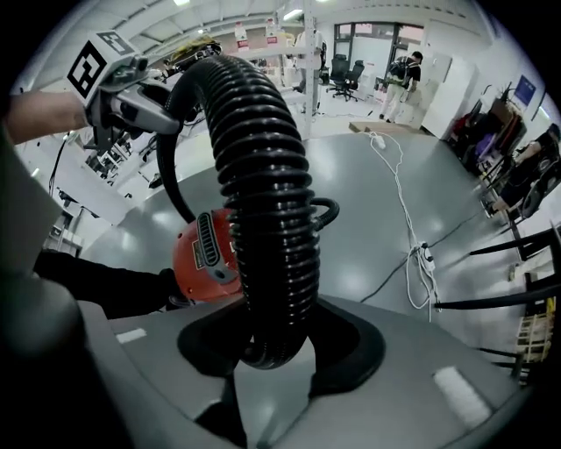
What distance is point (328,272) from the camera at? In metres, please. 0.600 metres
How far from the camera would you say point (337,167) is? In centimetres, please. 88.1 centimetres
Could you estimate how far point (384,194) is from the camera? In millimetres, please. 751 millimetres
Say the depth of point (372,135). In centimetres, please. 104.4 centimetres
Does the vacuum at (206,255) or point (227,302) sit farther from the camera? the vacuum at (206,255)
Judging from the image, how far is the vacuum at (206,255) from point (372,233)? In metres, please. 0.782 metres
